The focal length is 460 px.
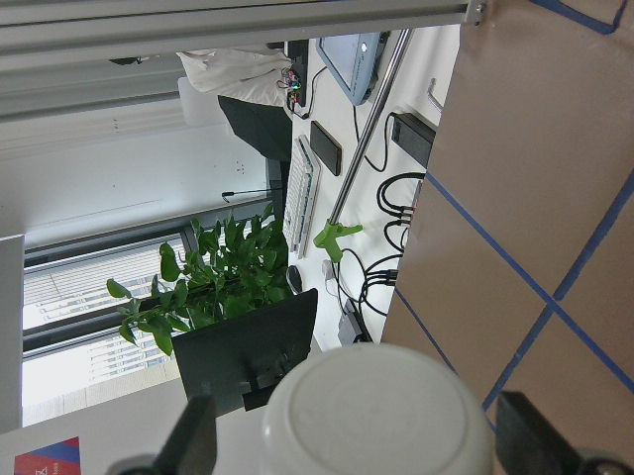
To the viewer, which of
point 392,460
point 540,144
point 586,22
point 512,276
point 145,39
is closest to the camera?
point 392,460

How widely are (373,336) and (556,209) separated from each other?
27.88 inches

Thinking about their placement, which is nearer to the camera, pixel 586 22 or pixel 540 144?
pixel 586 22

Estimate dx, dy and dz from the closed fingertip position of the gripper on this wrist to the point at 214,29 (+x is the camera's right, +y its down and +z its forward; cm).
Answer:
(-9.3, -22.0, 19.7)

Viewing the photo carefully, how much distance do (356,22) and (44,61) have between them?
0.248m

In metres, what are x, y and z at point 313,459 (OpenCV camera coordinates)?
(-0.001, 0.049, 0.100)

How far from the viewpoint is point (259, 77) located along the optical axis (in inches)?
57.65

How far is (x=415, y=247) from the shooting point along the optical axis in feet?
2.280

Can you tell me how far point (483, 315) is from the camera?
58.1cm

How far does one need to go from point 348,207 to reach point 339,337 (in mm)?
407

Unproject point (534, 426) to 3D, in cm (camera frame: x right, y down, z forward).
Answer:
(5.7, 5.0, 12.1)

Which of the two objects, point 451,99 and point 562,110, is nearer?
point 562,110

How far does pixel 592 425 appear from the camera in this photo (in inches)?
18.14

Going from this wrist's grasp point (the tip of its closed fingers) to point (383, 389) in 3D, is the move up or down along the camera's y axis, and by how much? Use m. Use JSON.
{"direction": "up", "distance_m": 0.020}

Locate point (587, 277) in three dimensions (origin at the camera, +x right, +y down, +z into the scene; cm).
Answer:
(24.8, 3.7, 42.5)

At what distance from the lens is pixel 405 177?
708mm

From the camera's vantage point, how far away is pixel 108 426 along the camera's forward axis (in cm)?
237.5

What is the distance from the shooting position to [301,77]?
112.4 centimetres

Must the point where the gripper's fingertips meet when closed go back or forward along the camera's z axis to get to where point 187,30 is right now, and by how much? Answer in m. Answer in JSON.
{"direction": "forward", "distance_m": 0.190}

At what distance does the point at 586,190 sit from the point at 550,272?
0.098 meters

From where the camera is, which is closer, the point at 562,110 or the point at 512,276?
the point at 562,110

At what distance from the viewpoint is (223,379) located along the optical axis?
107.5 centimetres

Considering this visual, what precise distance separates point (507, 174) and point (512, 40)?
13.2 cm

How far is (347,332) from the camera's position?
1206 mm

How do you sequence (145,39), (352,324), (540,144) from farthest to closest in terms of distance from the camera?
(352,324)
(540,144)
(145,39)

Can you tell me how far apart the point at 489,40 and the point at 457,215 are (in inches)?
8.22

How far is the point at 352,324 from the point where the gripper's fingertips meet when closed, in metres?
1.020
